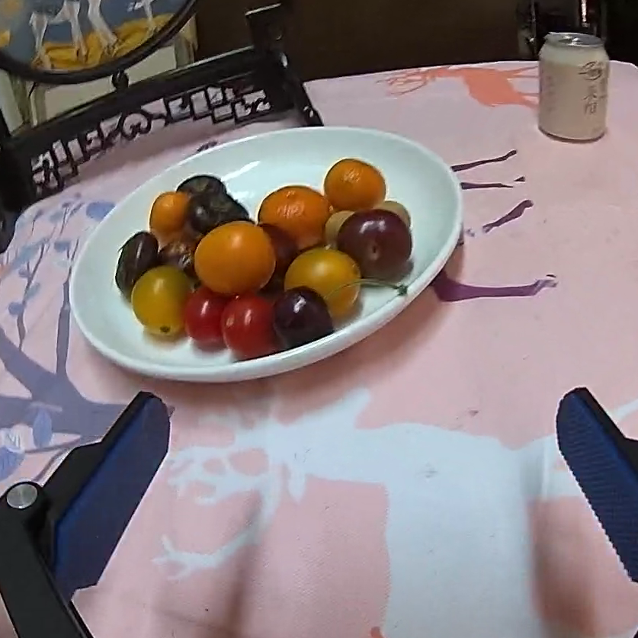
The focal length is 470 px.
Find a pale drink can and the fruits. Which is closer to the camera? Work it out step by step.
Pale drink can: at (572, 87), depth ≈ 35.0 cm
Fruits: at (259, 252), depth ≈ 21.7 cm
Comparison: 21.7 < 35.0
Answer: fruits
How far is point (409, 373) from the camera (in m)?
0.217
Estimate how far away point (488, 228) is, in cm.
29.2
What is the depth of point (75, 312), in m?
0.230
